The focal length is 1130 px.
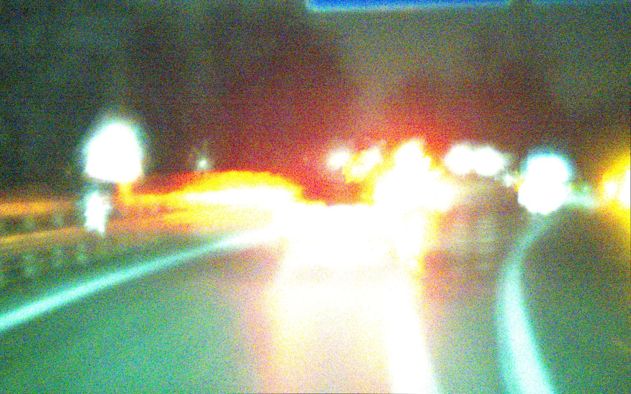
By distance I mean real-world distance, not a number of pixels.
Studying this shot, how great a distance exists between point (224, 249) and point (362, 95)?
4543 mm

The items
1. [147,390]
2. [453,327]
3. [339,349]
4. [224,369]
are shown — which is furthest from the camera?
[453,327]

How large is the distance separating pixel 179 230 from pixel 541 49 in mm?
8948

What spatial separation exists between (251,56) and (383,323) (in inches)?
547

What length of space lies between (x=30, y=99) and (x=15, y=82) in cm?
492

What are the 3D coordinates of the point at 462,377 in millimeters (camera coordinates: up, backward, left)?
(-1451, -8918, -1178)

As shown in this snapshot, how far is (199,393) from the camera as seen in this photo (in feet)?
25.9

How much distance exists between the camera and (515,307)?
1361 centimetres

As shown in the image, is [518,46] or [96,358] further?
[518,46]

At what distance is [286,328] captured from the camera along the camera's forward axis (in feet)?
37.9

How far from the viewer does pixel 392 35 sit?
2474 cm

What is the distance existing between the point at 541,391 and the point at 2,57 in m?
17.4

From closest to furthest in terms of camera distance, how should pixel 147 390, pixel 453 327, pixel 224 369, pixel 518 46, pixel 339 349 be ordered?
1. pixel 147 390
2. pixel 224 369
3. pixel 339 349
4. pixel 453 327
5. pixel 518 46

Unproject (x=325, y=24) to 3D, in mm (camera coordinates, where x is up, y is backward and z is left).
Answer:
(3685, -24717, -267)

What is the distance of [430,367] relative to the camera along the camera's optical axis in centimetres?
915

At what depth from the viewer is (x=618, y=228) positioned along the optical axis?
2490cm

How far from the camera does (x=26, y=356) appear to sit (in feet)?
31.7

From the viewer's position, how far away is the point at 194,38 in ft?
98.5

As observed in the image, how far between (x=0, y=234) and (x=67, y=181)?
9.92 meters

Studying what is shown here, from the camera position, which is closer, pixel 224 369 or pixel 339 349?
pixel 224 369

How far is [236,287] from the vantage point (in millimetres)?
15733

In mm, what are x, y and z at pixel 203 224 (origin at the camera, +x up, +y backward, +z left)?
(-690, -25095, 2443)
